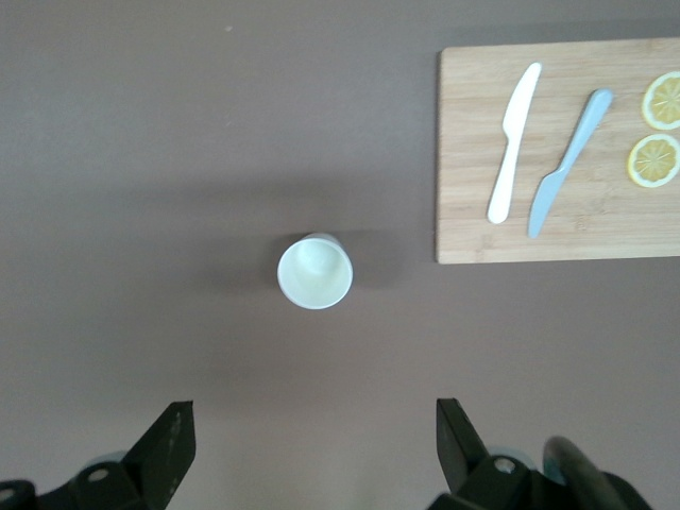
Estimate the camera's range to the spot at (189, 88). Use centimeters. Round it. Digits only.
46

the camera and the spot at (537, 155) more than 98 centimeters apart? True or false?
False

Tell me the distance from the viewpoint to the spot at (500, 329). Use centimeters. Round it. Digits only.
53

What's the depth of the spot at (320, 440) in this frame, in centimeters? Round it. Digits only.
57

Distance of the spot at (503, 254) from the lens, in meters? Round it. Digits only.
0.49

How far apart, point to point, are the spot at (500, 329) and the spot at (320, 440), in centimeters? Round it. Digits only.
29

